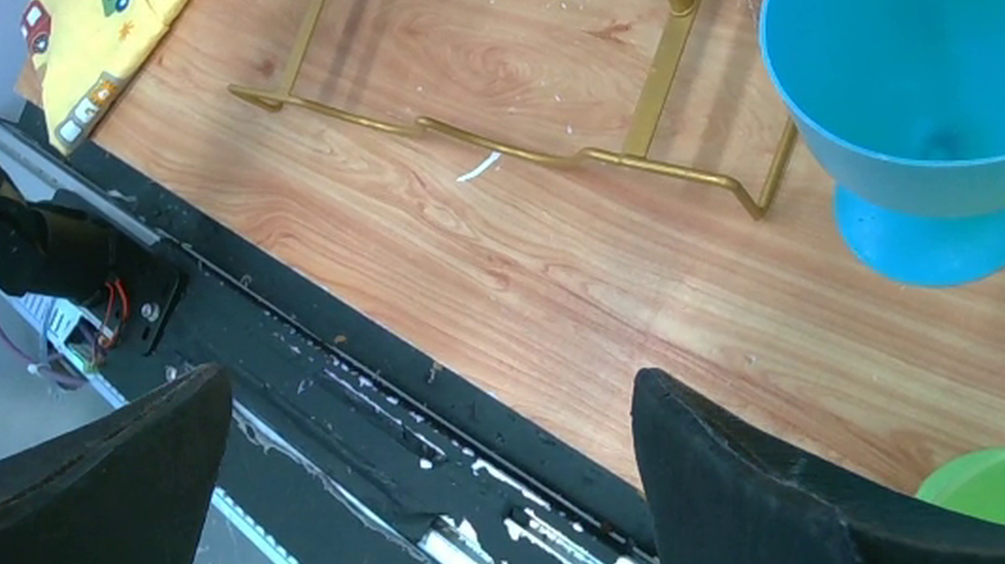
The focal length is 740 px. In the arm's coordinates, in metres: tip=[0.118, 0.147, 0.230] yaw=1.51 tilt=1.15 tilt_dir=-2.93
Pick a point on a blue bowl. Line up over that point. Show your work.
Blue bowl: pixel (915, 21)
Going straight down, the gripper lands at: (691, 419)
Offset right in the picture ≈ 0.099 m
Offset up in the picture ≈ 0.112 m
Picture right, in the arm's axes = (cos(yaw), sin(yaw)) = (cos(1.51), sin(1.51)) = (0.061, 0.998)
Picture up, in the arm's axes = (-sin(yaw), cos(yaw)) = (-0.998, 0.061)
Move = offset right · picture right + offset up · picture up = 0.099 · (0.061, 0.998) + 0.112 · (-0.998, 0.061) = (-0.106, 0.106) m
Target = tip + move = (0.118, 0.147) + (-0.106, 0.106) = (0.012, 0.253) m
Length of the move = √((-0.106)² + 0.106²) = 0.150 m
Lined up before the move (within 0.02 m)? 0.150 ≥ 0.02, so no
